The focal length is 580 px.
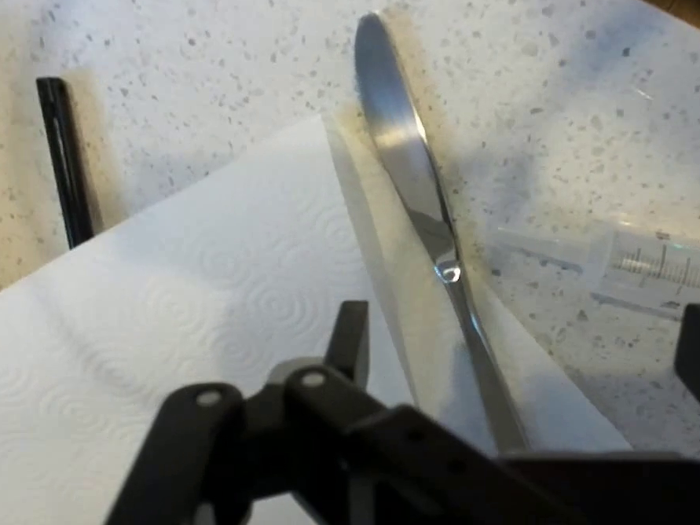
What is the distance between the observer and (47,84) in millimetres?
259

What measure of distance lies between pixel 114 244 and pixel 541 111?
17.8 cm

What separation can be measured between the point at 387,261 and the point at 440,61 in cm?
8.4

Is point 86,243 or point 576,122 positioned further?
point 86,243

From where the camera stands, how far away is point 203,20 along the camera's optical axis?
244mm

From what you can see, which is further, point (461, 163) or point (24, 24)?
point (24, 24)

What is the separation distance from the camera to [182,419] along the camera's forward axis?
0.341 ft

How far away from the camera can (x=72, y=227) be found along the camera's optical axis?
267 mm

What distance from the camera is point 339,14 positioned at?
0.229m

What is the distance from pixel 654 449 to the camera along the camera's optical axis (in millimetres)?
238

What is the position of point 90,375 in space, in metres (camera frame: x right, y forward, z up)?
(-0.107, 0.255, -0.047)

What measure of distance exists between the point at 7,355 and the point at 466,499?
24.3 cm

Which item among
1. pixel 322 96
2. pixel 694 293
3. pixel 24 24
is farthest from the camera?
pixel 24 24

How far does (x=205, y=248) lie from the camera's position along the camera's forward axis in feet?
0.768

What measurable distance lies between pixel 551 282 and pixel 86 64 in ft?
0.717

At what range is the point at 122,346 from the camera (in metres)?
0.249

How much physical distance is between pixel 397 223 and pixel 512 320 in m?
0.064

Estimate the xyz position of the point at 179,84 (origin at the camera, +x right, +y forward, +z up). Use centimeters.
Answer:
(-7.1, 25.3, 7.5)

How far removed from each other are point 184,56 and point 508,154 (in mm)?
141

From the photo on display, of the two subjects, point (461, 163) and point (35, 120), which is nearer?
point (461, 163)

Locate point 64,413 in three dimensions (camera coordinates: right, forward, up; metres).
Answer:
(-0.121, 0.263, -0.065)

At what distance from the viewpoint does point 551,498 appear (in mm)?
74

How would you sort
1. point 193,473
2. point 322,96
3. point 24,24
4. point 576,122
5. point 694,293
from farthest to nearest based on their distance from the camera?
point 24,24 > point 322,96 > point 576,122 > point 694,293 > point 193,473
